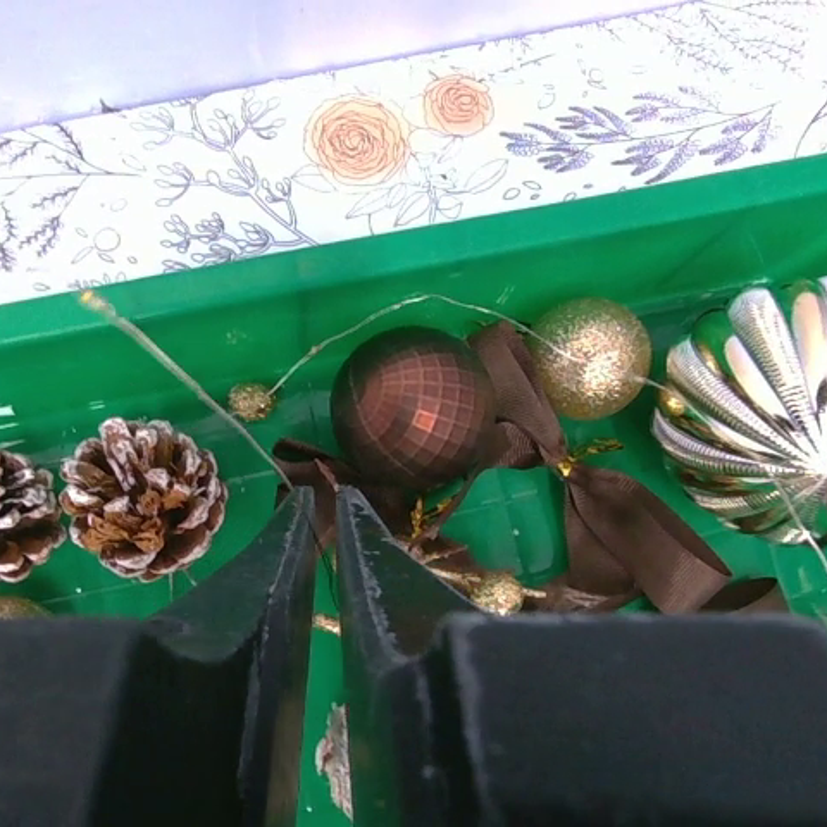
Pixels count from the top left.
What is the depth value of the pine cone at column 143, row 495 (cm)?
approx. 17.7cm

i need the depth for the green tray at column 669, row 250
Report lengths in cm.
approx. 19.5cm

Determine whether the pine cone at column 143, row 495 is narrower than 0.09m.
yes

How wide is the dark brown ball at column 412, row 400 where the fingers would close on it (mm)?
approx. 45mm

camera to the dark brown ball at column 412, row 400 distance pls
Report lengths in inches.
approx. 7.2in

